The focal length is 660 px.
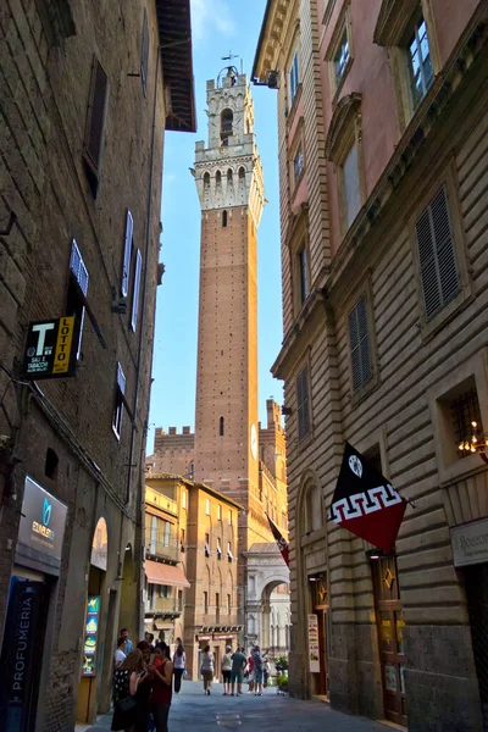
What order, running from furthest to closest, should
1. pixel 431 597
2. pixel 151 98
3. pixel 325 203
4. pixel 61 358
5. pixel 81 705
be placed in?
pixel 151 98
pixel 325 203
pixel 81 705
pixel 431 597
pixel 61 358

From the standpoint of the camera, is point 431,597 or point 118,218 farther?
point 118,218

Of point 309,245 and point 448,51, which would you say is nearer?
point 448,51

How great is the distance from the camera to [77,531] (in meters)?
10.3

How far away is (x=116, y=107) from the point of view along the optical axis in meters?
13.4

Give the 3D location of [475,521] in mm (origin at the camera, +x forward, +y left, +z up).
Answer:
(8305, -2909, -1957)

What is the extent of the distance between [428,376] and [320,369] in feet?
19.4

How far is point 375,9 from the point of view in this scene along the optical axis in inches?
539

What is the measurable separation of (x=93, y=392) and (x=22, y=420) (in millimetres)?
4379

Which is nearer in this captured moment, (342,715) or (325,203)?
(342,715)

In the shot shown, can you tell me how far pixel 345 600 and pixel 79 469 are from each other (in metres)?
6.01

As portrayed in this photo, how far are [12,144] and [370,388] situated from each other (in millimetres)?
8051

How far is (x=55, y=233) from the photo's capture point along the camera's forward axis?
28.7ft

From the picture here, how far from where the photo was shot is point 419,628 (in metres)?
9.56

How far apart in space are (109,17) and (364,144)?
5.62 meters

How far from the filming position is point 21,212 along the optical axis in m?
6.72

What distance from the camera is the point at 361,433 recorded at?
42.5 ft

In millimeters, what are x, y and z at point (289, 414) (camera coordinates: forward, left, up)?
(18703, -1297, -1366)

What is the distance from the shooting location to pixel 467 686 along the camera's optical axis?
818 cm

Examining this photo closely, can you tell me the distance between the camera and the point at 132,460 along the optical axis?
17156 millimetres

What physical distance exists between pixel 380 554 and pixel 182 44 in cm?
1743

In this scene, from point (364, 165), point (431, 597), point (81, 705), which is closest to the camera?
point (431, 597)

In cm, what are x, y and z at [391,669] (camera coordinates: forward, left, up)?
(1126, -251, -517)
